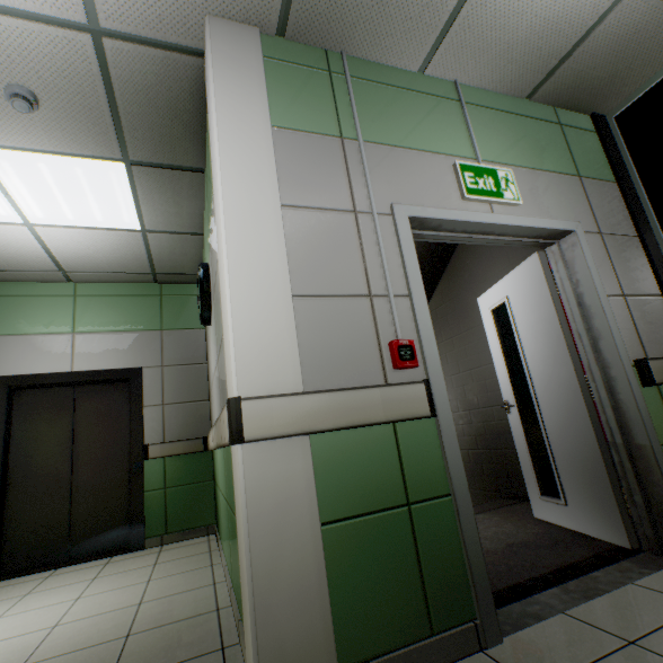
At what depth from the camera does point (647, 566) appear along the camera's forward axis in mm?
2019

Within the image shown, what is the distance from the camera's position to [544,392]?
2886 mm

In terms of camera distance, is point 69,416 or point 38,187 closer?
point 38,187

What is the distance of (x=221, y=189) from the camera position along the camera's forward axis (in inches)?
68.4

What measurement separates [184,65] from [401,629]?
10.6 feet

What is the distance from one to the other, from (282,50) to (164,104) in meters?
0.92

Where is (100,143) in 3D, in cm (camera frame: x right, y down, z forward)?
(-174, -141, 273)

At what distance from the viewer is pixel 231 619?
205 cm

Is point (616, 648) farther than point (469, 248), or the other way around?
point (469, 248)

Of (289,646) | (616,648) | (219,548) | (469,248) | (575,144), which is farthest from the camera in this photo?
(469,248)

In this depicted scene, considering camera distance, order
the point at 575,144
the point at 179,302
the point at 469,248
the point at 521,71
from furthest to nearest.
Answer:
the point at 179,302, the point at 469,248, the point at 575,144, the point at 521,71

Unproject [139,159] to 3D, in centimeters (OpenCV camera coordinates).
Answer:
(-155, -138, 292)

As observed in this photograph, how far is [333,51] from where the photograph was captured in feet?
7.70

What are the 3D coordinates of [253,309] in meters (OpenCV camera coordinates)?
(-0.35, -0.10, 1.60)

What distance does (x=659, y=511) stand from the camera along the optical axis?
7.10 ft

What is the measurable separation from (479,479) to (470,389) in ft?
3.78

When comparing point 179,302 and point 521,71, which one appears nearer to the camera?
point 521,71

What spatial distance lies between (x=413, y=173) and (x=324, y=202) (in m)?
0.68

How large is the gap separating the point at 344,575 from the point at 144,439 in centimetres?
377

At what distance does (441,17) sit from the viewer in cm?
226

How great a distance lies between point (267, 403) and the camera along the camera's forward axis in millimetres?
1474

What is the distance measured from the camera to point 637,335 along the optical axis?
8.25 ft

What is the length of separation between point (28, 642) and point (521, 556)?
124 inches
